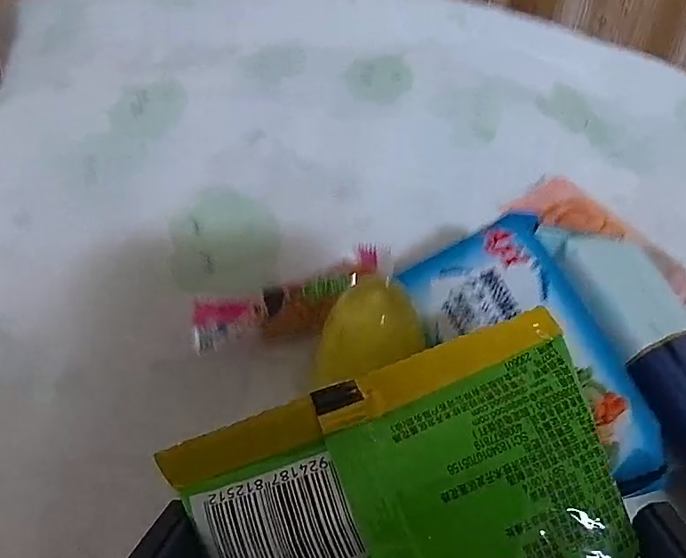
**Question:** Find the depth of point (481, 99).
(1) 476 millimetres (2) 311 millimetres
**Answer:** (2)

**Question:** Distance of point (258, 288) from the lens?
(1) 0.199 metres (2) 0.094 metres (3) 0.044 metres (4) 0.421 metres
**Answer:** (1)

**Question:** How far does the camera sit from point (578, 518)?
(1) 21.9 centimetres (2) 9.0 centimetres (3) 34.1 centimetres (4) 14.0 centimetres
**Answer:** (2)

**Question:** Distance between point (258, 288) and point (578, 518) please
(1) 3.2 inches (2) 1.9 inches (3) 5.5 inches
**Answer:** (3)

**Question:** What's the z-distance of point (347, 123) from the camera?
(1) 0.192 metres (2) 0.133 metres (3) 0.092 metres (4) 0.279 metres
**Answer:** (4)

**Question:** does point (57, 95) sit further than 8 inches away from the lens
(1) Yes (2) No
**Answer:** (1)

